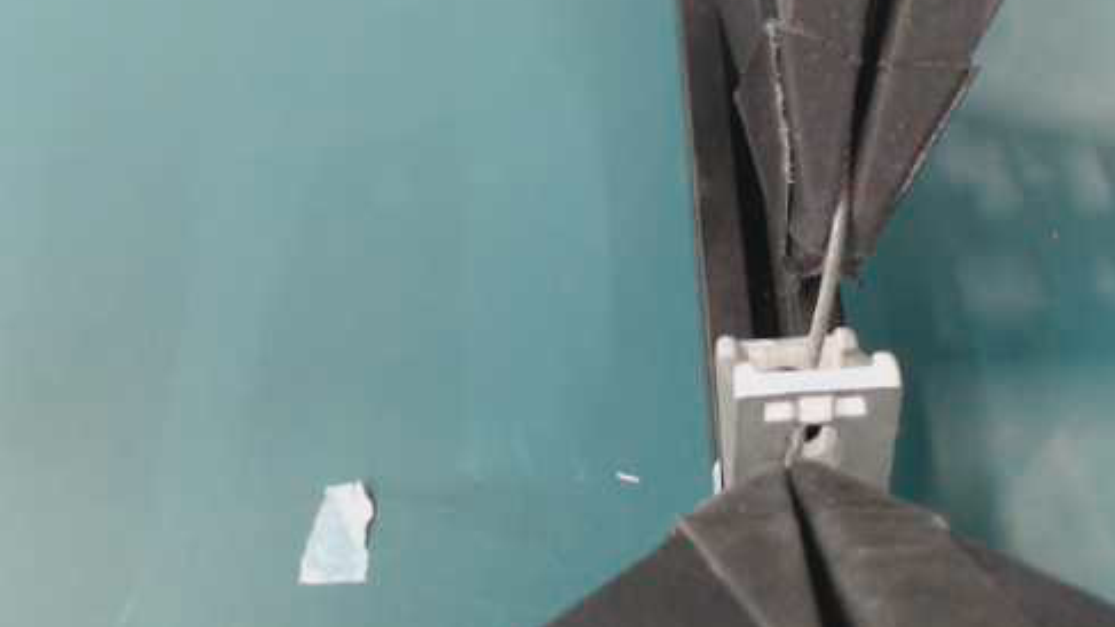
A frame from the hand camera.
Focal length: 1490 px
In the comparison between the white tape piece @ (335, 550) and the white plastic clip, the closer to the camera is the white plastic clip.
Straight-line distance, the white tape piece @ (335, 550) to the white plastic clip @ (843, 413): ten centimetres.
